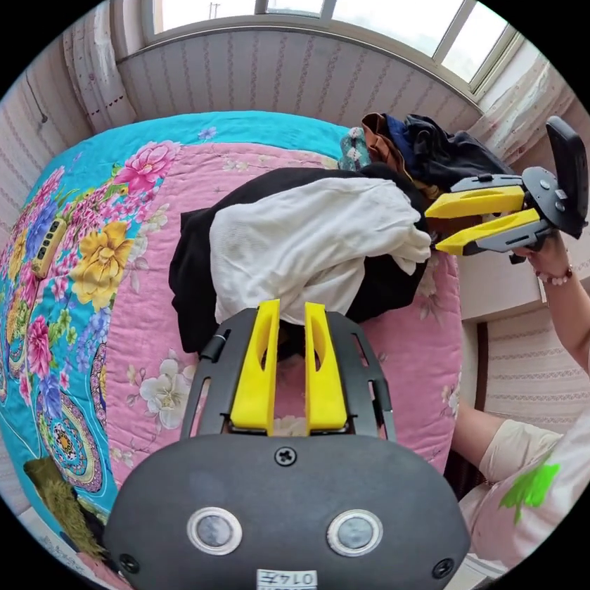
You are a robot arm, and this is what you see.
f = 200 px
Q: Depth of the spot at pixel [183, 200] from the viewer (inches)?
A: The depth is 17.0 inches.
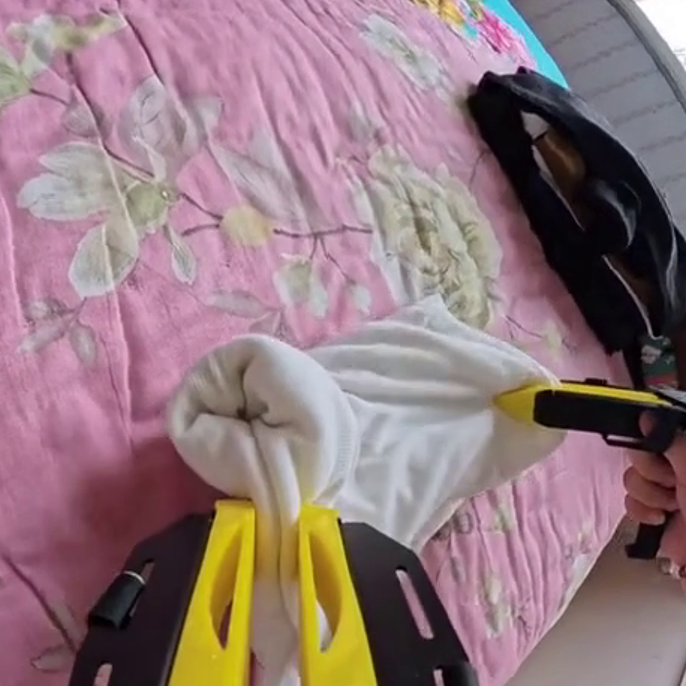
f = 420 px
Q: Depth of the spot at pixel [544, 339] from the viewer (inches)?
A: The depth is 18.9 inches.
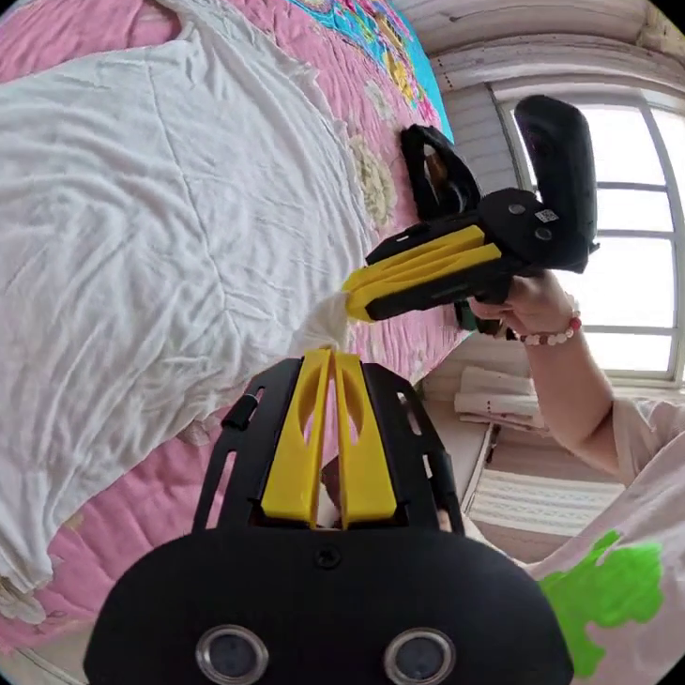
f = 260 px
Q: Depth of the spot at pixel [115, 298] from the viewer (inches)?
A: The depth is 5.9 inches.
